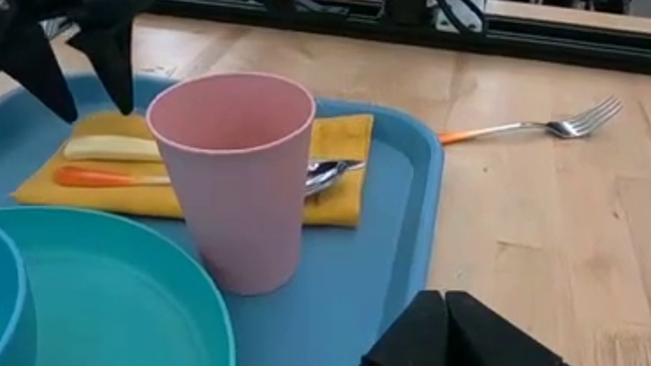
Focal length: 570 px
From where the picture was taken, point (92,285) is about 33.3 centimetres away.
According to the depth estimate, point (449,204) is 41.0 centimetres from the camera.
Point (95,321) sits 31.3 centimetres from the camera.
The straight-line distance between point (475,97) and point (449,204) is 17.7 centimetres.
